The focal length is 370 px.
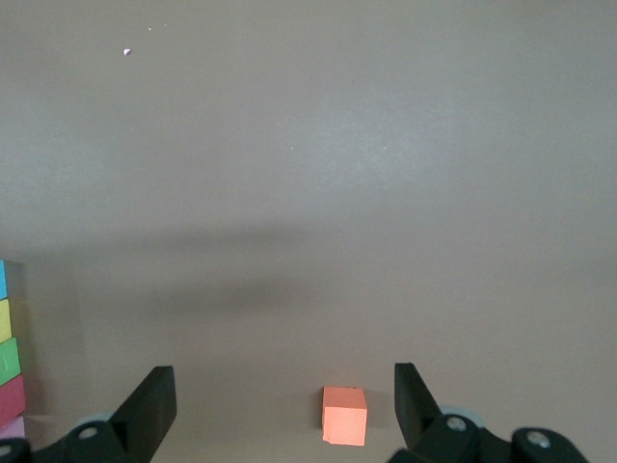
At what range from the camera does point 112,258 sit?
0.565m

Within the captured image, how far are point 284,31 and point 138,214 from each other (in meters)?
0.341

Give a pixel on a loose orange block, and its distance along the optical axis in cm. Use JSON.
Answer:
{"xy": [344, 416], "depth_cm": 54.3}

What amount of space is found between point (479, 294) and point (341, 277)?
216 mm

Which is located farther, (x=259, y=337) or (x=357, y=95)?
(x=259, y=337)

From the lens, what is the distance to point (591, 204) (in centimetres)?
55.6

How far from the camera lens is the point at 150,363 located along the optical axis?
588 mm

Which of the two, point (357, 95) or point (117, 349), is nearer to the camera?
point (357, 95)

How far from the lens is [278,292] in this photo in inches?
22.58

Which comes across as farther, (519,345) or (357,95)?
(519,345)

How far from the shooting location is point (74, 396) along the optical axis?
0.596 metres

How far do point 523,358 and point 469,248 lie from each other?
204mm

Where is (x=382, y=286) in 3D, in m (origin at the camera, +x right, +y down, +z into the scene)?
(0.110, 0.083, 0.573)

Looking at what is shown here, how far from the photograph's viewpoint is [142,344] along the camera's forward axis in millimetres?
584

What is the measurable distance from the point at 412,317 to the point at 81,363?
52.8 centimetres

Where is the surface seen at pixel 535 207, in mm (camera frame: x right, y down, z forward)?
(338, -38, 557)

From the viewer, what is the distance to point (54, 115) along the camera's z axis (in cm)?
53.6

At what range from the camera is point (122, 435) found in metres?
0.111
